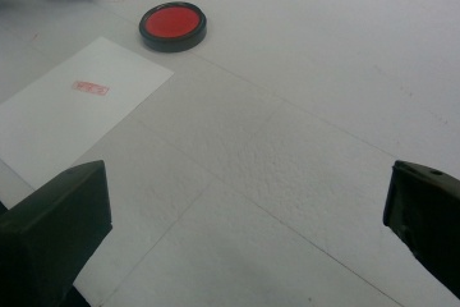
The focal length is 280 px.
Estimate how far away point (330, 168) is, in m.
0.200
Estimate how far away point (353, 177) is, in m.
0.195
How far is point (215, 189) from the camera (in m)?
0.194
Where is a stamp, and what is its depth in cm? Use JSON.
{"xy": [90, 87], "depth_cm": 25.2}
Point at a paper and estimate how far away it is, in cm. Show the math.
Pixel: (46, 124)
Endpoints: (1, 158), (143, 59)
Size in the image = √((143 - 1)² + (158 - 59)²) = 173 px
Physical size ≈ 14.6 cm
Distance from the camera = focal length × physical size / size in the image = 280 × 14.6 / 173 = 23.6 cm
